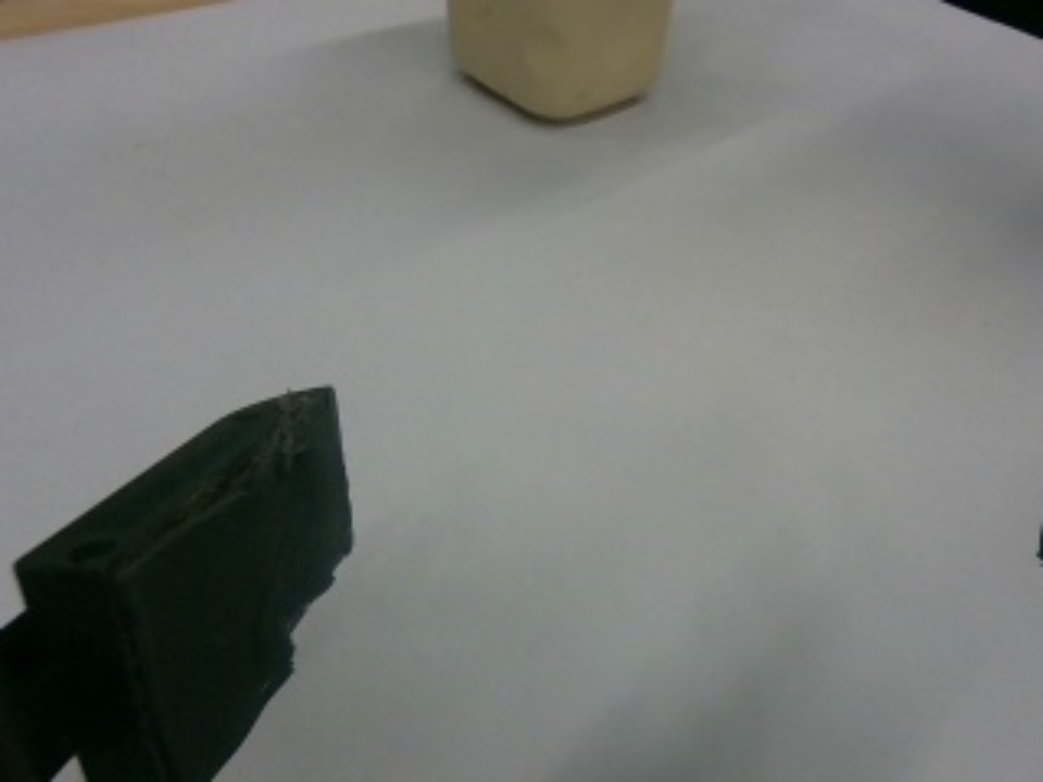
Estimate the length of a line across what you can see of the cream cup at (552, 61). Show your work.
Physical size: about 9.6 cm
Edges: (454, 61), (663, 61)
Apparent size = 663 - 454 = 209 px
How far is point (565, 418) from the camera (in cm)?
20.6
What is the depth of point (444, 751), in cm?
14.2
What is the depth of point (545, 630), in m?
0.162
